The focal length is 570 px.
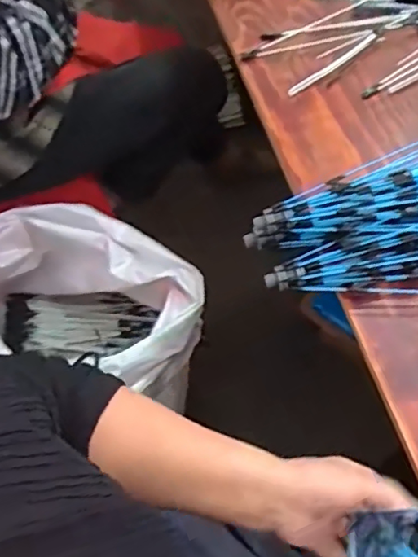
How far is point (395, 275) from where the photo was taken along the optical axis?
0.538m

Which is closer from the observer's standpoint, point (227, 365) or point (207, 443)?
point (207, 443)

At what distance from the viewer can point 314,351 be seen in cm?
122.8

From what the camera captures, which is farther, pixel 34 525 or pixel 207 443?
pixel 207 443

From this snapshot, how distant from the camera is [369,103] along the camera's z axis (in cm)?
67.6

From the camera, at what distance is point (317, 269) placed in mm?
536

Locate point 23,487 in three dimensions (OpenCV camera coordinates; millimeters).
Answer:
(-79, 91, 258)

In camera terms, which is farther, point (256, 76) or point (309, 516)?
point (256, 76)

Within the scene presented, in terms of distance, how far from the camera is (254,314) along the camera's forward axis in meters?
1.258

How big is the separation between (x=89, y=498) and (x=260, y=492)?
17.3 centimetres

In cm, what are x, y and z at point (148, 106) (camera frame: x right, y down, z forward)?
(-9.4, -28.2, 94.6)

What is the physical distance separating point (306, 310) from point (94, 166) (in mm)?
542

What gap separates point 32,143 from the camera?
0.916 metres

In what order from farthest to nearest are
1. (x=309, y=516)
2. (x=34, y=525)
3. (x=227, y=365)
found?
(x=227, y=365) > (x=309, y=516) > (x=34, y=525)

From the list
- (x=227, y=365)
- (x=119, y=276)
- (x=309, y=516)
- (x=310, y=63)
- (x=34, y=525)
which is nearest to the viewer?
(x=34, y=525)

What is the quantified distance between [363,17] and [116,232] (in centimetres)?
48.8

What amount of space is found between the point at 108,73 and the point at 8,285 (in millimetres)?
469

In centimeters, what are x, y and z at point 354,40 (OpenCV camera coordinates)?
(19.2, -31.5, 72.9)

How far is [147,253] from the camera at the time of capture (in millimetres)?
922

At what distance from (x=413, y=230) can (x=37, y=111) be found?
0.611 metres

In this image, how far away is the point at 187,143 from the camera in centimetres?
112.3

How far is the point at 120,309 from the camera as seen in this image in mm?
1111

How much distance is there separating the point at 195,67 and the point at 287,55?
0.245 meters
